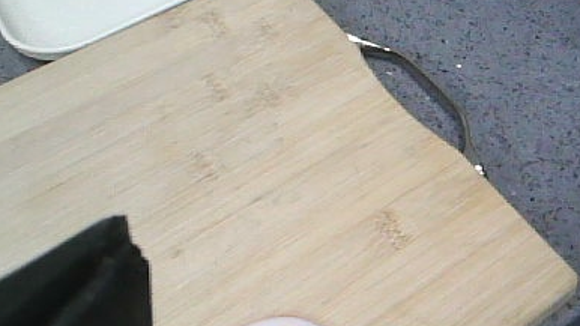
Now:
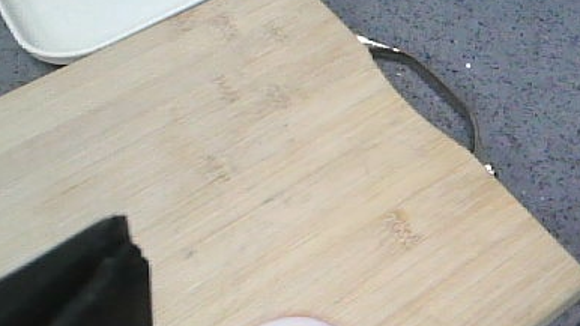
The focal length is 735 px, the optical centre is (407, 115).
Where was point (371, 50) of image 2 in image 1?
[362, 49]
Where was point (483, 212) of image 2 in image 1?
[472, 213]
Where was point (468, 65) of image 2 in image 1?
[458, 65]
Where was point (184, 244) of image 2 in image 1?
[171, 243]
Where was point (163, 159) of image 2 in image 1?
[150, 157]
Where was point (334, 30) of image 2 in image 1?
[324, 29]
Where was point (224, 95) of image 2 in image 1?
[213, 93]
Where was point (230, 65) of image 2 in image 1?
[219, 62]
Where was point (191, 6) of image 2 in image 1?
[180, 3]
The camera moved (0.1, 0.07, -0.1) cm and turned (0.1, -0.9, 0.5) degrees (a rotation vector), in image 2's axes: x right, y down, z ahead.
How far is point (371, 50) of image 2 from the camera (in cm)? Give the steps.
Same point in image 1: (362, 49)
Lens distortion: small
Without the rotation = (362, 49) rotated by (-0.1, 0.9, -0.5) degrees = (373, 51)
Parallax in x = 373 - 371 = 2 px, too small to triangulate
Estimated depth ≈ 38.7 cm
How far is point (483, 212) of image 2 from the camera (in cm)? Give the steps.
Same point in image 1: (472, 213)
Lens distortion: small
Without the rotation = (472, 213) rotated by (-0.1, 0.9, -0.5) degrees = (485, 214)
Parallax in x = 485 - 483 = 2 px, too small to triangulate
Estimated depth ≈ 31.1 cm
